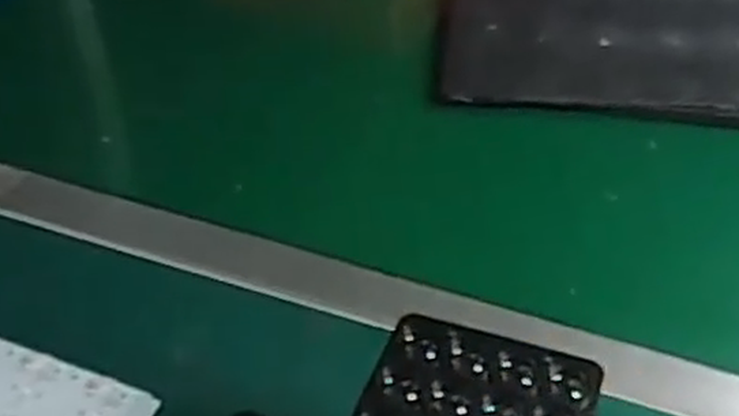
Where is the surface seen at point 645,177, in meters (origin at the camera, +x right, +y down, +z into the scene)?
(0.223, -0.024, 0.714)

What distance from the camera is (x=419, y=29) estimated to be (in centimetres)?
94.2

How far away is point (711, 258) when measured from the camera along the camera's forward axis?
71.6 centimetres

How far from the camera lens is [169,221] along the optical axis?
724mm

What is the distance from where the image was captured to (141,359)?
69.2 centimetres

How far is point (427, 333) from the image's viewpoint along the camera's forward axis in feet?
1.433

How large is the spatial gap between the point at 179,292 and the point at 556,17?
40.5cm

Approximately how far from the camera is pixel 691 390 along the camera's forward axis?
59.2 centimetres

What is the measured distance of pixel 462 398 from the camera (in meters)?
0.420

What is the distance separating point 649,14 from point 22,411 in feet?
1.965

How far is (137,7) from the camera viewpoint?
1.102 m

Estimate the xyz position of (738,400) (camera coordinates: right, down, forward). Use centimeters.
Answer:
(24.5, 12.8, 58.8)

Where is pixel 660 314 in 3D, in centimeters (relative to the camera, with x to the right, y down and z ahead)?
(23.0, 8.4, 70.4)

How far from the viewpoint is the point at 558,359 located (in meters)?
0.423
